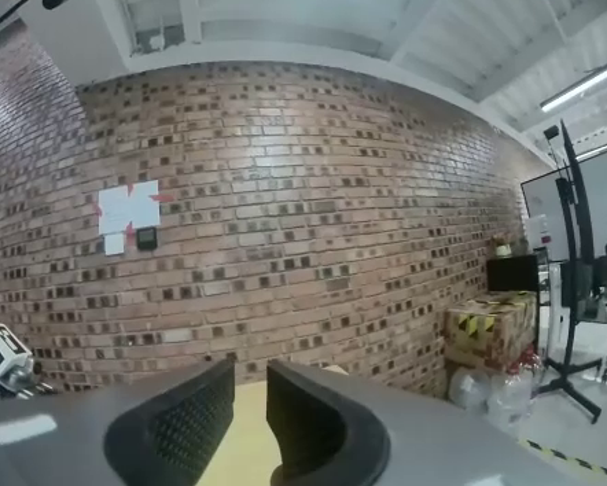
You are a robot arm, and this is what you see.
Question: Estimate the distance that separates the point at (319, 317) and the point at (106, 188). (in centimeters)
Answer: 116.0 cm

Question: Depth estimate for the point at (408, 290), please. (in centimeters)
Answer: 110.1 cm

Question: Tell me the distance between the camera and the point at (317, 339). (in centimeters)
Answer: 89.2 cm

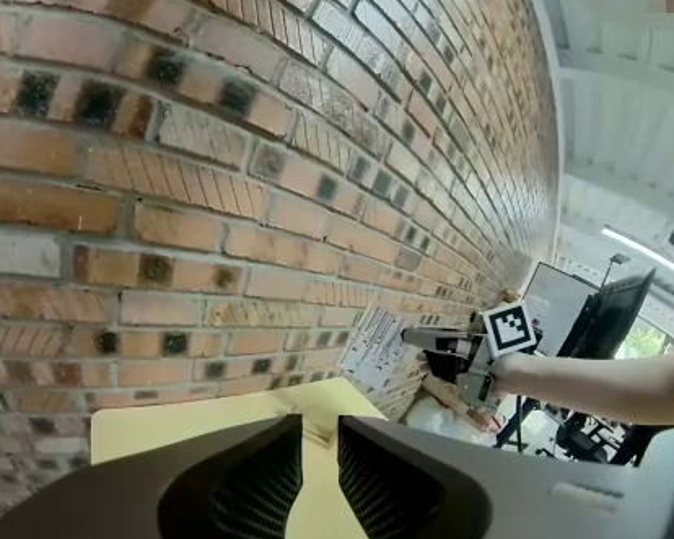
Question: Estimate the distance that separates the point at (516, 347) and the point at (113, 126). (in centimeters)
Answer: 56.1 cm

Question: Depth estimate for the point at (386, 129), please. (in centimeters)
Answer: 43.8 cm

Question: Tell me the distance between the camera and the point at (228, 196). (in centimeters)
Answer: 30.9 cm

